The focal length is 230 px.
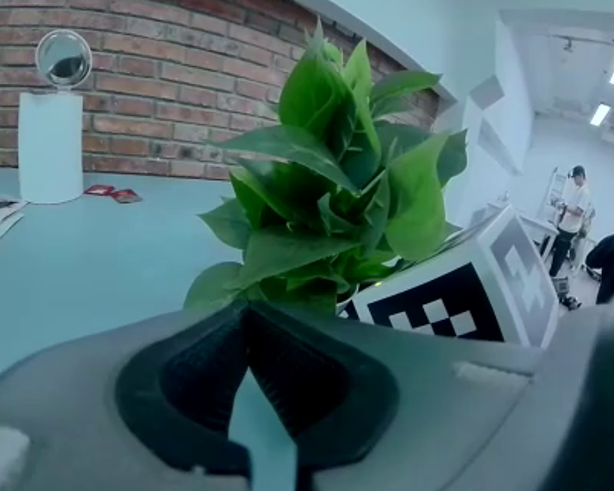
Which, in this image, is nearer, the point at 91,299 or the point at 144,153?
the point at 91,299

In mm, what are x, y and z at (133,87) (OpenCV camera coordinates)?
(-439, -406, 396)

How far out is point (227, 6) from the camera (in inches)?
16.38

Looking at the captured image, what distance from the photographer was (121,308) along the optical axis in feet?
0.62

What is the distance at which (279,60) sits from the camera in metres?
0.60

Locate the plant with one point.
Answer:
(340, 185)

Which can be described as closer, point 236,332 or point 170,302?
point 236,332

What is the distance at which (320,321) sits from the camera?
9.5cm

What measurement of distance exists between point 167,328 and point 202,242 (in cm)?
29.7

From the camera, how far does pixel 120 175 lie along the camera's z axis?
0.47m

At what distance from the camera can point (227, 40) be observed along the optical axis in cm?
47.5

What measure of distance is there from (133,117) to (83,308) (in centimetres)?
55.0

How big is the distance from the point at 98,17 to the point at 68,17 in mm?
86

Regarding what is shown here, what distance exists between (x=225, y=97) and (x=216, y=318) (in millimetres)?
699

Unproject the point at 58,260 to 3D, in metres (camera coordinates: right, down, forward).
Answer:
(-0.295, 0.039, 0.185)

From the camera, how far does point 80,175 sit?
306mm

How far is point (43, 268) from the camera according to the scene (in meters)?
0.16

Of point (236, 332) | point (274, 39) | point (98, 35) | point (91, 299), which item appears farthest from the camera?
point (274, 39)
